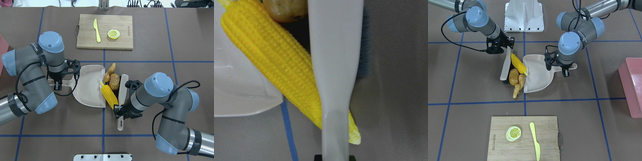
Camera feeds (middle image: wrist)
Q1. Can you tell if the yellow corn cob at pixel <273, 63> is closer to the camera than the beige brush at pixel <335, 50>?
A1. Nope

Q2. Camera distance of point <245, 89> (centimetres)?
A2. 22.0 cm

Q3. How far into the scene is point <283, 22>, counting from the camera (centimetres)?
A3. 14.1 cm

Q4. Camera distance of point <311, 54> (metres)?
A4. 0.125 m

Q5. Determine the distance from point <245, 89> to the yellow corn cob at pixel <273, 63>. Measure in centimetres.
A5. 10.5 cm

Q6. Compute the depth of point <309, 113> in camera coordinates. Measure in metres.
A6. 0.155 m

